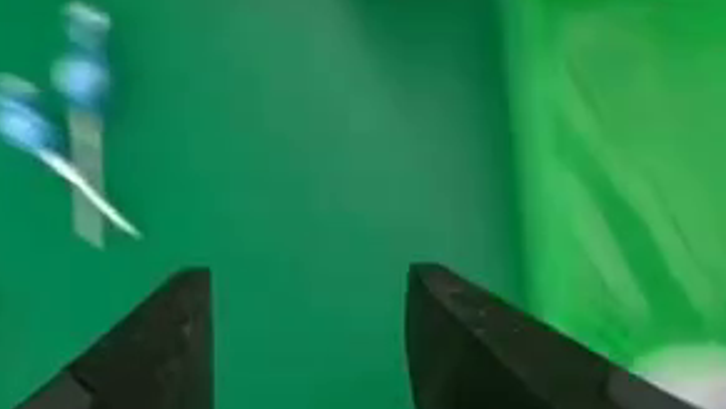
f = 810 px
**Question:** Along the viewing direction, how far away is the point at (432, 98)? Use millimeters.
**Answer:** 318 mm.

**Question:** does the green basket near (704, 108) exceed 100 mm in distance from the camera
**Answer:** yes

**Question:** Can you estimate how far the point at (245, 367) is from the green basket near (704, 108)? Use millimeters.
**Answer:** Around 188 mm, point to point.

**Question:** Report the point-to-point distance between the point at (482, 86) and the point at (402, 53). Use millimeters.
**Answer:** Approximately 33 mm.

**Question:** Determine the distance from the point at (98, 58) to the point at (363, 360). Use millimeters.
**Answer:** The distance is about 164 mm.

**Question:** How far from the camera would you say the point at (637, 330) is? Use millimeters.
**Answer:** Depth: 292 mm.

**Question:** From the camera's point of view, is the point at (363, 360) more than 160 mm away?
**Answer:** yes

